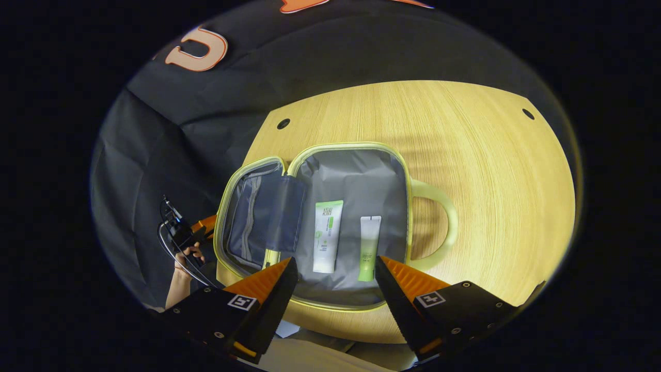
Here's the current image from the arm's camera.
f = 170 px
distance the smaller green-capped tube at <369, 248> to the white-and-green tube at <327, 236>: 3.1 inches
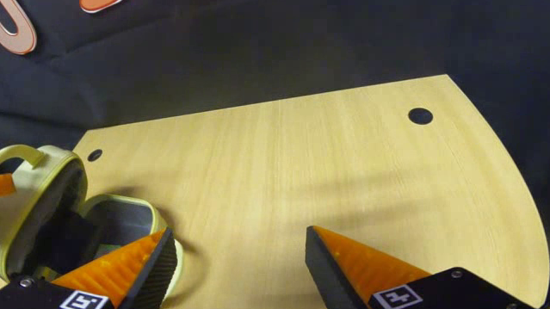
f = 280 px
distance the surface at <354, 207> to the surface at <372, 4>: 16.7 inches
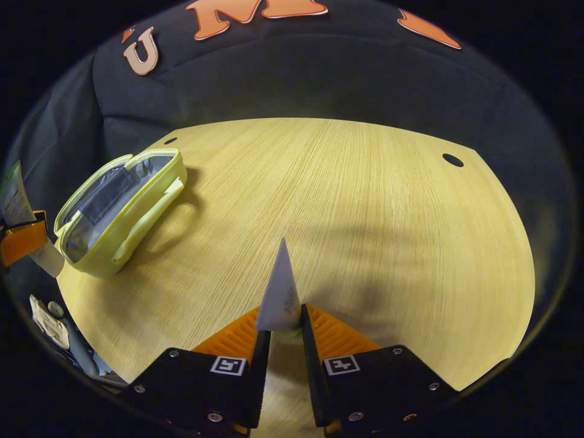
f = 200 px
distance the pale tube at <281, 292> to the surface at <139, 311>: 8.9 inches
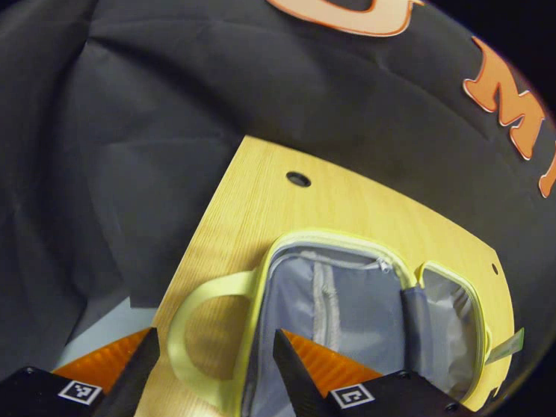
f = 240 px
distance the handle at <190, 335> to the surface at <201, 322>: 0.7 inches
